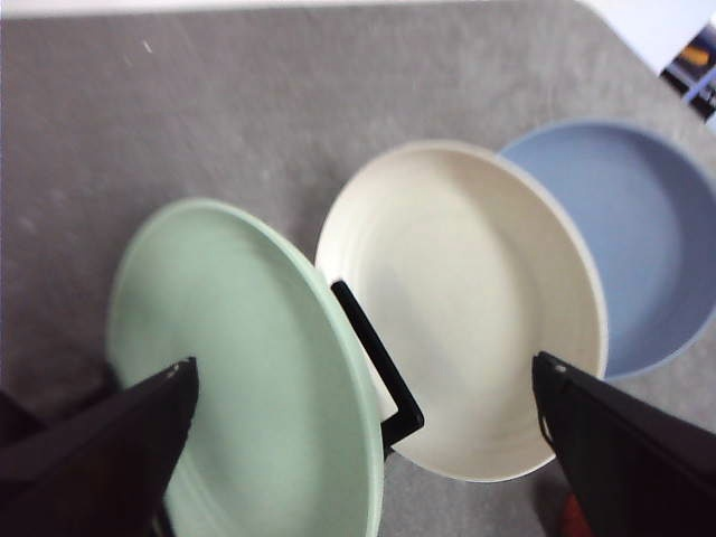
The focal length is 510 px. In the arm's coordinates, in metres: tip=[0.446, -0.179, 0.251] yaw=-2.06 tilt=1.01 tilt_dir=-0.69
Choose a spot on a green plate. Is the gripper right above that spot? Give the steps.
Green plate: at (282, 459)
Going straight down, the gripper lands at: (281, 487)
Gap right in the image ≈ -0.001 m
Gap up in the image ≈ 0.011 m
Image right, in the arm's axes = (cos(yaw), sin(yaw)) = (cos(-2.06), sin(-2.06)) = (-0.470, -0.883)
Image up, in the arm's axes = (-sin(yaw), cos(yaw)) = (0.883, -0.470)
Move = gap right × image right + gap up × image up = -0.001 × (-0.470, -0.883) + 0.011 × (0.883, -0.470) = (0.010, -0.004) m
Target = tip + move = (0.446, -0.179) + (0.010, -0.004) = (0.456, -0.183) m
Distance to move = √(0.010² + (-0.004)²) = 0.011 m
Lined up (within 0.02 m)? 0.011 < 0.02, so yes
